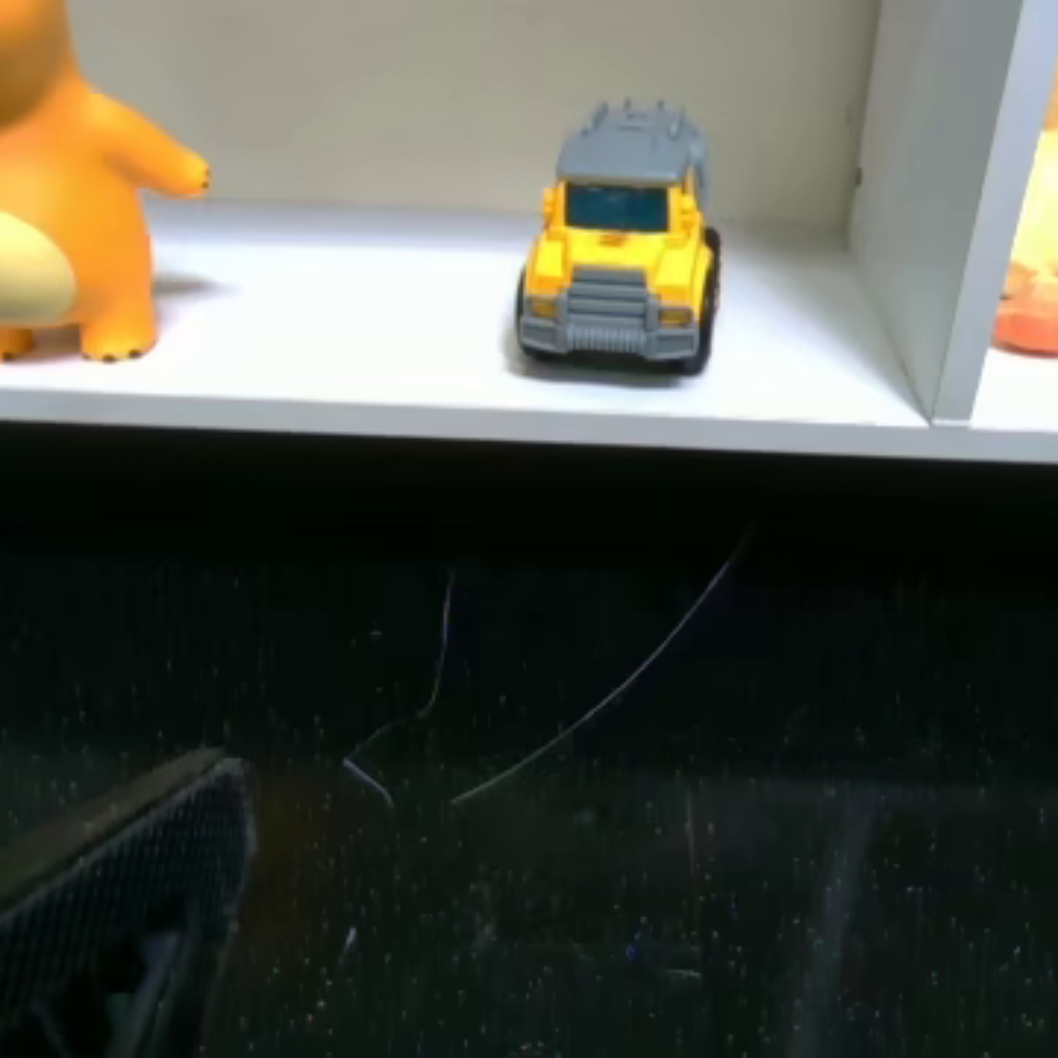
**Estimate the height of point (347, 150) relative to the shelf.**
roughly 25 mm

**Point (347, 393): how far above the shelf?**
roughly 0 mm

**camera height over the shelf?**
roughly 138 mm

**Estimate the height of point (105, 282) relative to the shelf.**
roughly 25 mm

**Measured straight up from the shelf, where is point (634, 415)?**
roughly 0 mm

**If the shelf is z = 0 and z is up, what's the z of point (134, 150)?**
roughly 61 mm

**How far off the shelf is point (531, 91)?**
roughly 54 mm

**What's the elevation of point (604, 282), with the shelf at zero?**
roughly 30 mm

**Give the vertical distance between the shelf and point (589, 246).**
roughly 37 mm

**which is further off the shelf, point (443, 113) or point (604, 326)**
point (443, 113)

